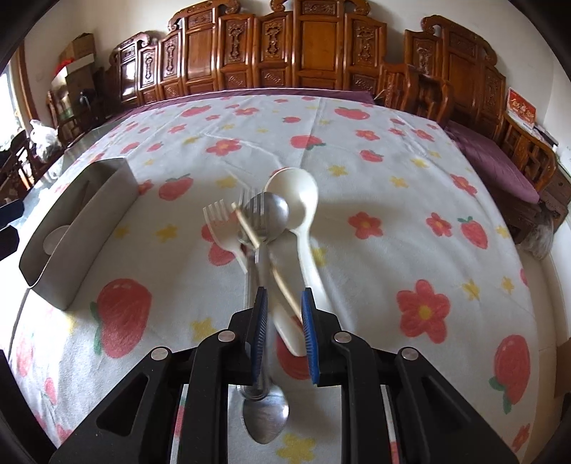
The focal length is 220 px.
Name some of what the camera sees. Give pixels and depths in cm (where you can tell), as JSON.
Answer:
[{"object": "wooden chopstick", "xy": [250, 232], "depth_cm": 18.4}, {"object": "tin", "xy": [82, 228]}, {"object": "white fork", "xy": [218, 218], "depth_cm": 19.6}, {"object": "white spoon", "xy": [296, 193], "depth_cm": 20.3}]

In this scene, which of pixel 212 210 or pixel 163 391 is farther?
pixel 212 210

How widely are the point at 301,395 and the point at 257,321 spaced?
73 millimetres

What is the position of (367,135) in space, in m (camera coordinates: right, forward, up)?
(0.143, 0.330, 0.183)

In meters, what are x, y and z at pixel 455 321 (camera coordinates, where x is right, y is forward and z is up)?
(0.147, 0.136, -0.069)

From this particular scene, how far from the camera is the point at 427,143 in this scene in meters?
0.330

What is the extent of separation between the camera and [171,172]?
0.277 metres

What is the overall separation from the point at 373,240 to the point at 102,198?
296 mm

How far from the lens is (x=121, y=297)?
0.159 metres

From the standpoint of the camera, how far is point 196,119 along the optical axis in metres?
0.414

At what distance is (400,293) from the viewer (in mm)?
158

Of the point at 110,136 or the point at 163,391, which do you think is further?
the point at 110,136

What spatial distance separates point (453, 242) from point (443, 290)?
0.221 ft

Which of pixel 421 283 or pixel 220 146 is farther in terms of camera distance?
pixel 220 146

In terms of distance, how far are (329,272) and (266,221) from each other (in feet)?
0.232

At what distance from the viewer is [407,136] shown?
0.341 meters

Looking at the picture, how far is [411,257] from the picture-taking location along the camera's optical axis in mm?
179

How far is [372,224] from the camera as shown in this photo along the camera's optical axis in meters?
0.204
